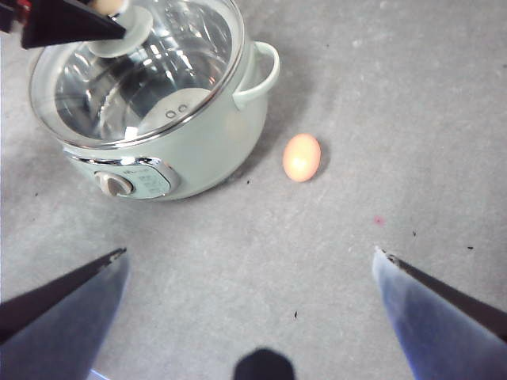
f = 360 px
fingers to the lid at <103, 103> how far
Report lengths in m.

I estimate 0.389 m.

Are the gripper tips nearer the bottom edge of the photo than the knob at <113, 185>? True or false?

True.

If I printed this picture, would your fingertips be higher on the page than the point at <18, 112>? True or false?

False.

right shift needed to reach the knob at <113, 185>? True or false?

False.

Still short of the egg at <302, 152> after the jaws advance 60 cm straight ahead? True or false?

False.

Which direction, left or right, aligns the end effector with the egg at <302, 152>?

The egg at <302, 152>? right.

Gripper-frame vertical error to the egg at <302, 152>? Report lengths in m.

The up/down move of the end effector in its own frame that lines it up with the egg at <302, 152> is 0.034 m down.

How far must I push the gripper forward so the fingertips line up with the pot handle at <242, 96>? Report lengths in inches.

Around 9.4 in forward.

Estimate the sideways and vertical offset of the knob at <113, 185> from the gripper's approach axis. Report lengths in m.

The alignment correction needed for the knob at <113, 185> in the gripper's frame is 0.148 m left and 0.057 m down.

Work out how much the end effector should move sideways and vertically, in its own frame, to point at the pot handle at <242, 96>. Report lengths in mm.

The gripper should go 17 mm left and 31 mm up.

